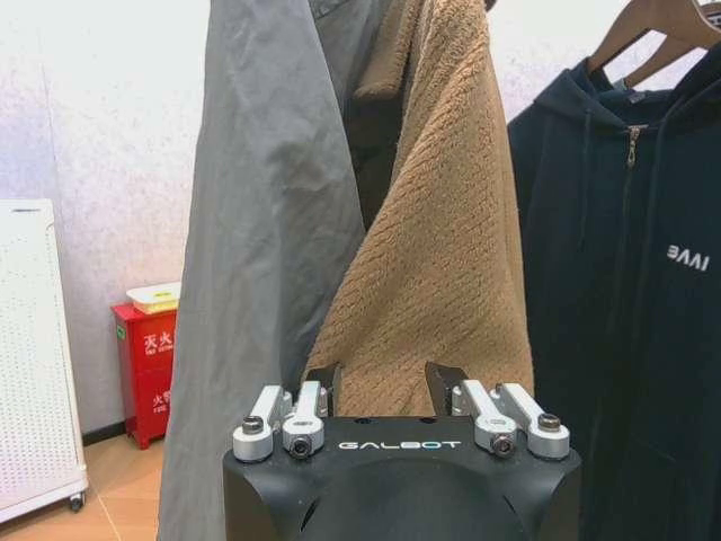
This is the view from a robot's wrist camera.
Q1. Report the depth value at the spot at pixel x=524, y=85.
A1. Approximately 1838 mm.

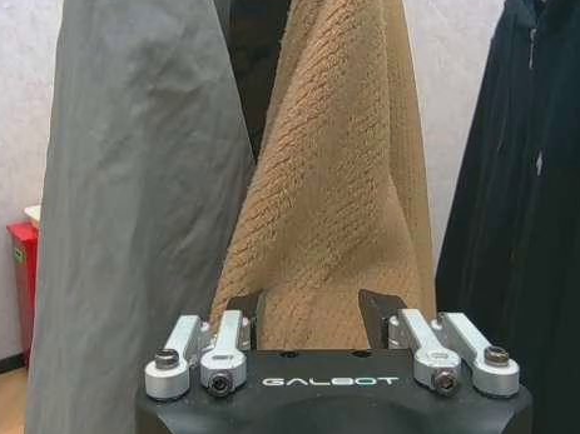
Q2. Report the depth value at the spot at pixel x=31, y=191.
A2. Approximately 1913 mm.

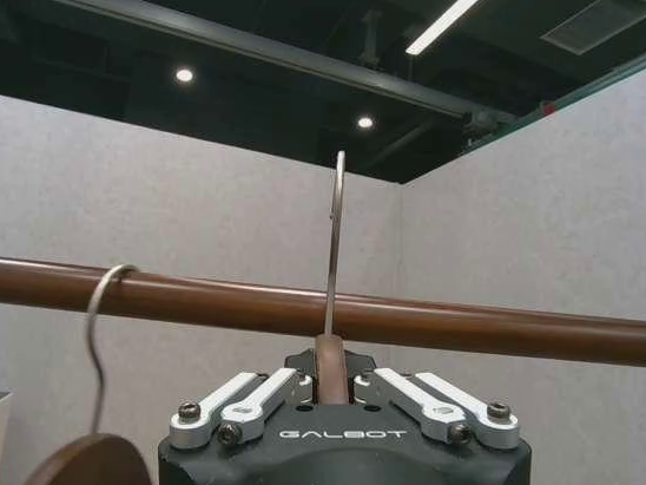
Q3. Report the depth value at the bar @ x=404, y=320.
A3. Approximately 203 mm.

